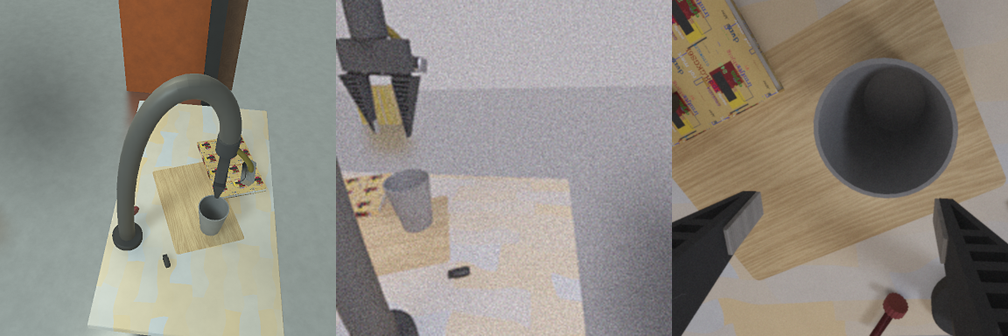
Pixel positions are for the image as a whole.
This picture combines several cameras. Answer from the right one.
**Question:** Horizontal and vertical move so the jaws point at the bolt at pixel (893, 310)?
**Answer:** 0.5 inches to the right, then 9.1 inches down

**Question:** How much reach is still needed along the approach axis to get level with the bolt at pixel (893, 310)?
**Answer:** 6.9 inches

